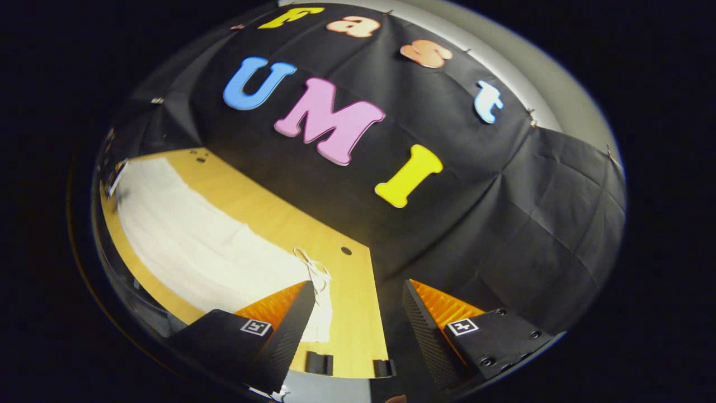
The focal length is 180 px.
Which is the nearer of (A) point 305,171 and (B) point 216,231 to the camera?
(B) point 216,231

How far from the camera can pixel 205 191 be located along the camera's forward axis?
49.7cm

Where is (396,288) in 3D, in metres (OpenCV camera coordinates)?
(0.206, 0.509, 0.868)

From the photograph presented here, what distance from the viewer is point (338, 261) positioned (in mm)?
665

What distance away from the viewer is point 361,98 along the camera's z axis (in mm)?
598

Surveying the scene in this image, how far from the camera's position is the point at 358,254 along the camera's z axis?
80.3 cm

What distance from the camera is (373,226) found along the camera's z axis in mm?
895

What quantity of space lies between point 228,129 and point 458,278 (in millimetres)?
1439

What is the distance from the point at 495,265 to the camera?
63.3 centimetres

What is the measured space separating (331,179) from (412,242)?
56.7cm

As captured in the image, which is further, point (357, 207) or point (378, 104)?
point (357, 207)

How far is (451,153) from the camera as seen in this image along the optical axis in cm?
71.3

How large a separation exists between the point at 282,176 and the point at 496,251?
3.648 ft

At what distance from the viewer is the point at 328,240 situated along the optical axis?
0.76m

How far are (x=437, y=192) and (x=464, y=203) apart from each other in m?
0.18

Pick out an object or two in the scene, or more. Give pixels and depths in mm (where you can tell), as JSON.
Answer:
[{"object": "trousers", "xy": [201, 246]}, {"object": "black cloth wall", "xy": [503, 224], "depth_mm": 678}, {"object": "table", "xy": [352, 319], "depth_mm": 398}, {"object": "drawstring", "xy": [313, 268], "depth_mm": 524}]

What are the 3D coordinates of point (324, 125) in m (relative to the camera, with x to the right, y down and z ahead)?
(-0.140, -0.368, 0.644)
